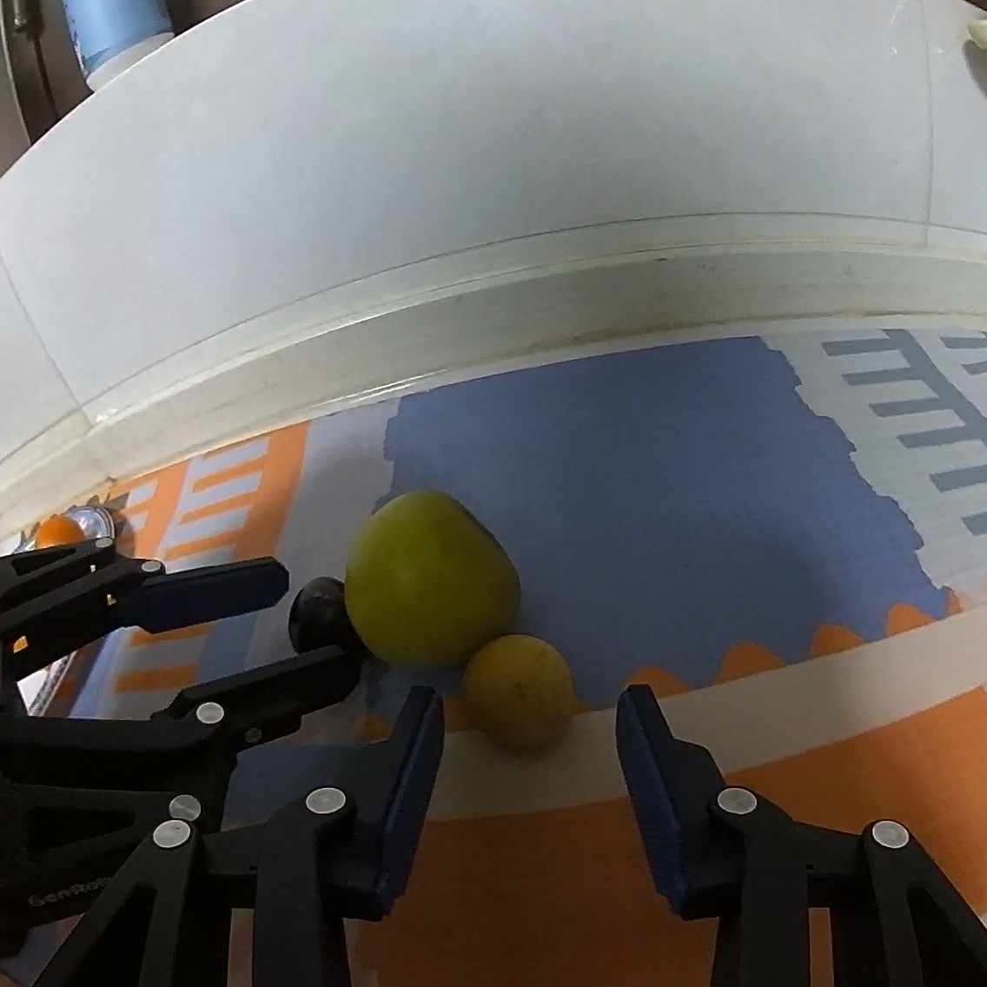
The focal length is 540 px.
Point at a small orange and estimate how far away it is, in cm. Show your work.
Pixel: (519, 690)
Edges: (471, 659), (569, 724)
Apparent span = sqrt((569 - 471)^2 + (724 - 659)^2) = 118 px
Physical span ≈ 2.9 cm
Distance from the camera = focal length * physical span / apparent span = 540 * 2.9 / 118 = 13.3 cm
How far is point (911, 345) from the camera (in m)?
0.227
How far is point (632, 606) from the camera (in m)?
0.158
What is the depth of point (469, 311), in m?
0.258
